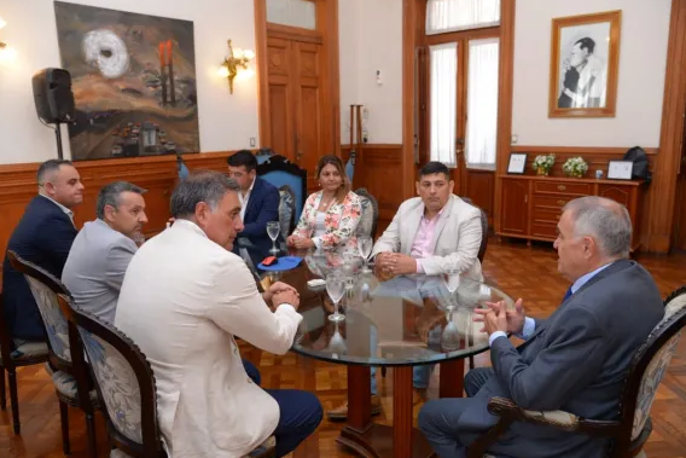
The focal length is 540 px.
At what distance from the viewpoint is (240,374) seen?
62.0 inches

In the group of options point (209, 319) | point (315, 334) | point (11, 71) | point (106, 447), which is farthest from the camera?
point (11, 71)

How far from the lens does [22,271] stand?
1935 mm

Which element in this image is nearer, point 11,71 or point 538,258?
point 11,71

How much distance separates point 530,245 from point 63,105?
5.00 metres

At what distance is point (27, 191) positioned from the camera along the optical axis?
481 centimetres

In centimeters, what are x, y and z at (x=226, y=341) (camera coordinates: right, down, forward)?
(-32, 31, 148)

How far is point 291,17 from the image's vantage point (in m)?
7.04

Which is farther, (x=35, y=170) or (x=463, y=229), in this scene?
(x=35, y=170)

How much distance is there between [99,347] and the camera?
1430mm

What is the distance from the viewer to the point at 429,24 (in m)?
7.50

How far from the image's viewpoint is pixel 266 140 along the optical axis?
270 inches

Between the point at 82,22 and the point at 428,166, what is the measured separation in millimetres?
4016

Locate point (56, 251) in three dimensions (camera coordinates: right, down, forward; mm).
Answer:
(-1284, 103, 2413)

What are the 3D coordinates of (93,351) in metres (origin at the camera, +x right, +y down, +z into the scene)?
(-0.69, 0.34, 1.48)

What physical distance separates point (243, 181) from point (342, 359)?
2.21 m

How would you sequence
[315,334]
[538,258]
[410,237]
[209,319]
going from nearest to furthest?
[209,319] → [315,334] → [410,237] → [538,258]

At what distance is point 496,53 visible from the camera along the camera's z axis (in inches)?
270

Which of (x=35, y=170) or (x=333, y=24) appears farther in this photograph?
(x=333, y=24)

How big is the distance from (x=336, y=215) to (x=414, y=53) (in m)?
4.89

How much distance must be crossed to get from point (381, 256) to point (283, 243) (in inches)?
34.6

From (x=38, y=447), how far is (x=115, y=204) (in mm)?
1156

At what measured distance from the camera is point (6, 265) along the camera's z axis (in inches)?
94.3
